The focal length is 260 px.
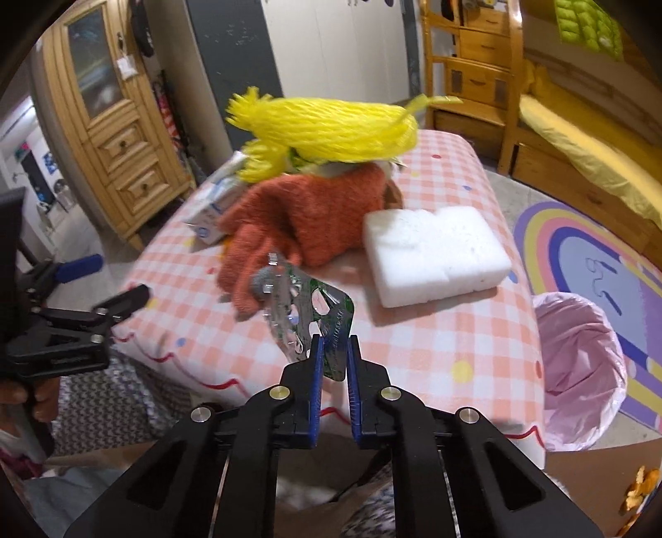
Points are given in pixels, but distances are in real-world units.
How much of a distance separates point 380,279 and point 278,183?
0.308 ft

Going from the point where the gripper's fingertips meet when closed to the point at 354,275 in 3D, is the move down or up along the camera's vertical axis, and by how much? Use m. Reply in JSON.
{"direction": "up", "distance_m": 0.041}

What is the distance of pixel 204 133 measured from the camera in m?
1.033

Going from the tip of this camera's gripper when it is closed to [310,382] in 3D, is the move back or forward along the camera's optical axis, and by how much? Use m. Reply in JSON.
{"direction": "back", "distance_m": 0.046}

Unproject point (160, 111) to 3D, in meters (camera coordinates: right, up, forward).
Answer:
(-0.943, 0.925, 0.909)

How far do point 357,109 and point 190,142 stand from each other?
4.814ft

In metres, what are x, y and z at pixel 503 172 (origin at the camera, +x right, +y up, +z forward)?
(0.859, 0.556, 1.002)

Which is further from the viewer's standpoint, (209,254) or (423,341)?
(209,254)

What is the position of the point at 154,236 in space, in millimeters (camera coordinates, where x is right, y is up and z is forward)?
(-987, 250, 1129)

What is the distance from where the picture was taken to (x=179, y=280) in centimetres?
23.2

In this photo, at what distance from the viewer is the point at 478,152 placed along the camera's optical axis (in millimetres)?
1119

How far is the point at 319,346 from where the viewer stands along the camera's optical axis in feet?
0.347

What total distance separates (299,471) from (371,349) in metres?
0.475

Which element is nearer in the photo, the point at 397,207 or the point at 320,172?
the point at 320,172

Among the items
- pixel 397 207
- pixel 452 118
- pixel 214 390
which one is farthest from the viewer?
pixel 452 118

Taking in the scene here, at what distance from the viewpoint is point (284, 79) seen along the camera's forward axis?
997mm

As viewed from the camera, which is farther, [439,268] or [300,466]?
[300,466]

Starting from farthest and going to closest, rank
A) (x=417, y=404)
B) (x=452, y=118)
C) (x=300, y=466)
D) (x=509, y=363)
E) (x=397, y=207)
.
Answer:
1. (x=452, y=118)
2. (x=300, y=466)
3. (x=397, y=207)
4. (x=509, y=363)
5. (x=417, y=404)

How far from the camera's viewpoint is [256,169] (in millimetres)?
174

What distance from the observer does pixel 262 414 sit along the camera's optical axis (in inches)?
2.55

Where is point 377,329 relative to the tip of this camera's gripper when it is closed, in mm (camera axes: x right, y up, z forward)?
(28, 5, 39)

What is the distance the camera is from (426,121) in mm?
1124

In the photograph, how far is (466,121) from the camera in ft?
3.344

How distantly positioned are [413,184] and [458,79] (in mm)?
1447

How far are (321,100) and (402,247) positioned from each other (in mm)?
130

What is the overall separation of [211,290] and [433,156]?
1.104 feet

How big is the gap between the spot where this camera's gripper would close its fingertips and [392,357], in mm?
45
